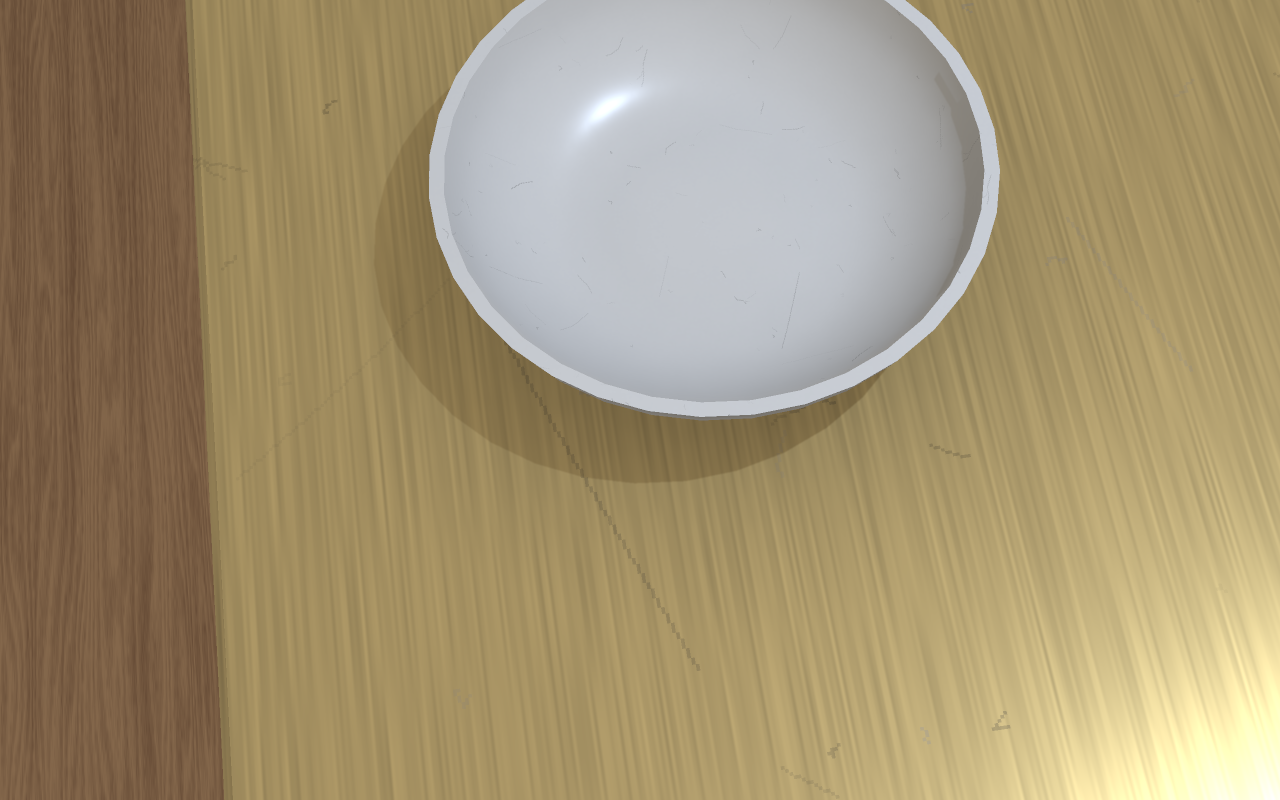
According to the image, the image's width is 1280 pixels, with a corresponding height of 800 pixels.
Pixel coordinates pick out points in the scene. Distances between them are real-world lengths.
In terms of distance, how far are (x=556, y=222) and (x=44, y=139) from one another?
882 mm

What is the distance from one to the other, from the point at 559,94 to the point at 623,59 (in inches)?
0.64

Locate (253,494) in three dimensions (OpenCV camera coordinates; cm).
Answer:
(-7.6, 1.8, 39.5)

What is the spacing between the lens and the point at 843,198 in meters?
0.417

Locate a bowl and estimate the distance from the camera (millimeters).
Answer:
(713, 195), 418 millimeters

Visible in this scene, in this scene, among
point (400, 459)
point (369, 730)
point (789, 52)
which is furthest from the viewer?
point (789, 52)

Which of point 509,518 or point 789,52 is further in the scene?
point 789,52

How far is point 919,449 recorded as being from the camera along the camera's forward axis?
1.294ft

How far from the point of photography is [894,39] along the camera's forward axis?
414 mm

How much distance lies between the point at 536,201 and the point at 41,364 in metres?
0.799

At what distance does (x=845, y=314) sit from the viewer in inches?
15.82

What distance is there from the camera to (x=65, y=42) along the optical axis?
1.253 m

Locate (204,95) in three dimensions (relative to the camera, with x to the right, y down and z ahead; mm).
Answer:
(-95, -66, 439)

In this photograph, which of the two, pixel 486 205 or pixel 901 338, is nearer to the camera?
pixel 901 338

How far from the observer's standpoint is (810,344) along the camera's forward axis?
399mm

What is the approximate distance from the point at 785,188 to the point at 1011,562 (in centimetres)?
9.2

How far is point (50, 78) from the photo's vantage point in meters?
1.240

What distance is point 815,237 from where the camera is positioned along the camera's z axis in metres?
0.413
